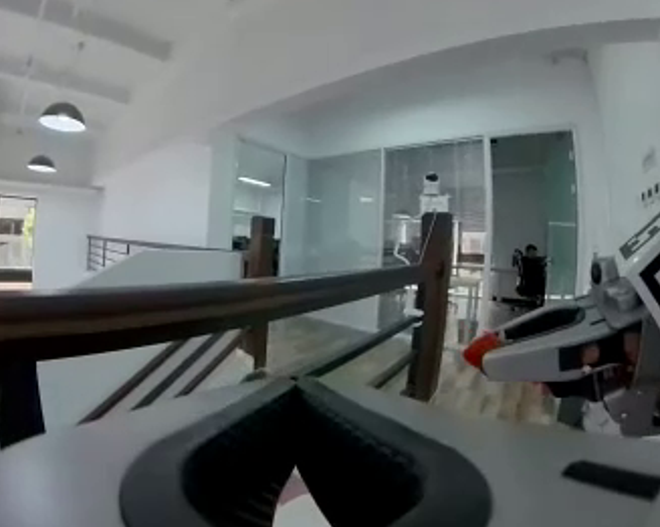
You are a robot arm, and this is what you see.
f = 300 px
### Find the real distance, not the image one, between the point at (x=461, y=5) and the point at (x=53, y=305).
I get 219.0 centimeters.

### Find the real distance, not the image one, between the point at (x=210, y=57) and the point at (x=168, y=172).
I get 172.8 centimeters.

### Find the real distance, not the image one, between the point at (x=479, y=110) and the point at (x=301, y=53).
I get 227.2 centimeters.

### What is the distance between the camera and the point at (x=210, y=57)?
About 282.1 centimeters from the camera.

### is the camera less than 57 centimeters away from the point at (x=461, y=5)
no

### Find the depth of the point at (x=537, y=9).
Roughly 114.9 centimeters from the viewpoint.

